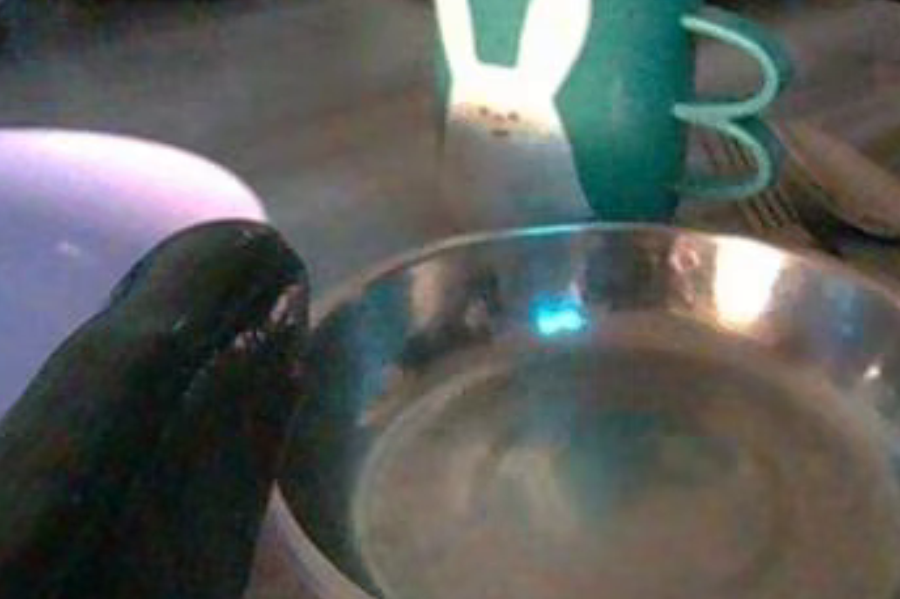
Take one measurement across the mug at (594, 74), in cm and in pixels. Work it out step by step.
Actual span ≈ 9.9 cm
Opposite edges: (439, 81), (789, 67)
Span in the image = sqrt((789 - 439)^2 + (81 - 67)^2) = 350 px
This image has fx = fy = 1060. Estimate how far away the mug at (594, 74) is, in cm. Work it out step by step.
Depth = focal length * actual span / span in the image = 1060 * 9.9 / 350 = 30.0 cm
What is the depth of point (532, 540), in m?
0.220
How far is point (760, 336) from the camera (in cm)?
27.3
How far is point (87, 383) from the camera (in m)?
0.069
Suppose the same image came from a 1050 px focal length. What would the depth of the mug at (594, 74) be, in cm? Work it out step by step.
Depth = focal length * actual span / span in the image = 1050 * 9.9 / 350 = 29.7 cm
